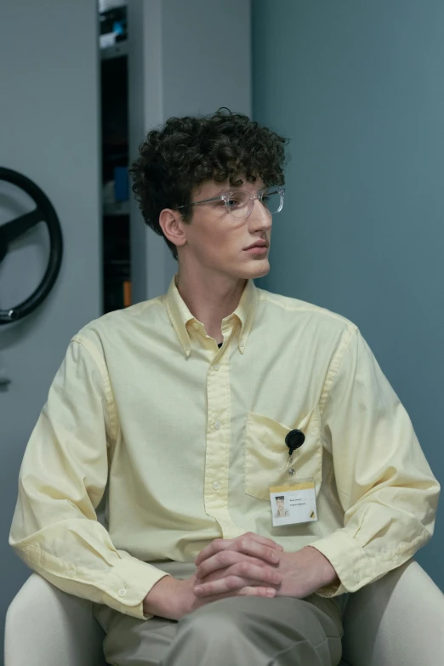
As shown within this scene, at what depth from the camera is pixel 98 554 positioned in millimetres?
1382

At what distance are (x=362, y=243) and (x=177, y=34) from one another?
2.86ft

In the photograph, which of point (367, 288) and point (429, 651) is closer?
point (429, 651)

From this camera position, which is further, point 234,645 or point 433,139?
point 433,139

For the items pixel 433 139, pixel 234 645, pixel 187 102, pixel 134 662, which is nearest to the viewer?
pixel 234 645

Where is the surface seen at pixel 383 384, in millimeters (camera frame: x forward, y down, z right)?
(1582, 106, 330)

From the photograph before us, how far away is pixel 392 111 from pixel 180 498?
1.21 m

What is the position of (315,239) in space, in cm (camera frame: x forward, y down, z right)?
(236, -29, 28)

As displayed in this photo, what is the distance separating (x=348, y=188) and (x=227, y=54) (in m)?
0.63

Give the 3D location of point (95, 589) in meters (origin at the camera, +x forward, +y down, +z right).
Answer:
(1.35, 0.45, -0.22)

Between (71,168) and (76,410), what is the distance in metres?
0.97

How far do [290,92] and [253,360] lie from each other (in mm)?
1191

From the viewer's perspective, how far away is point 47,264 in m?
2.24

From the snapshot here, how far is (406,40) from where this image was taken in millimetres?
2031

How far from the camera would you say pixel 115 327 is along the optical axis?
5.32 ft

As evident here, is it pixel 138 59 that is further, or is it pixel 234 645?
pixel 138 59

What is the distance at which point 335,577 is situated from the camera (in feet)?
4.50

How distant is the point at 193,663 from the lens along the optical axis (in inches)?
44.3

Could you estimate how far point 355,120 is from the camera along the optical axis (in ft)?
7.24

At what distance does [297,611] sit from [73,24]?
5.72 ft

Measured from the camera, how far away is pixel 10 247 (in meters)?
2.19

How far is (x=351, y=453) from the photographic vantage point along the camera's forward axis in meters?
1.54

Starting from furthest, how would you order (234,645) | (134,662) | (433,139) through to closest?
(433,139) → (134,662) → (234,645)
